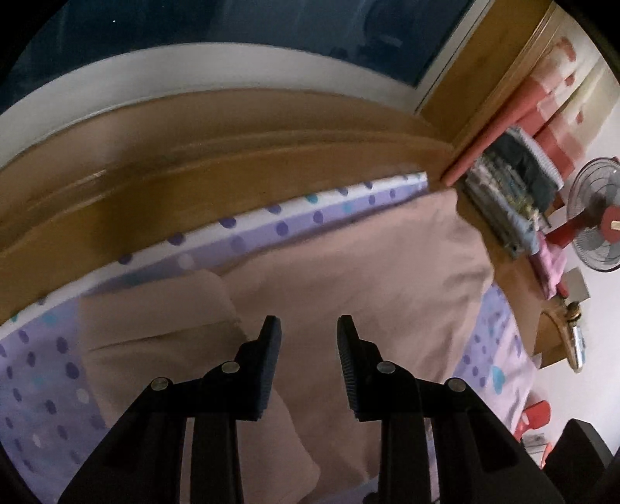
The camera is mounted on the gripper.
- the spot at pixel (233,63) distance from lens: 0.157 m
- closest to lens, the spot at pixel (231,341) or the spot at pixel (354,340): The spot at pixel (354,340)
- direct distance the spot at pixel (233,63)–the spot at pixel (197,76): 0.036 m
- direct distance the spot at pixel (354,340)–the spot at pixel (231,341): 0.064 m
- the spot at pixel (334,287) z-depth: 0.176 m
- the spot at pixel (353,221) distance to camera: 0.226 m
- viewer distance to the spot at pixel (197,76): 0.149 m
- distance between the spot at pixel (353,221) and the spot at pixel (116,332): 0.212 m
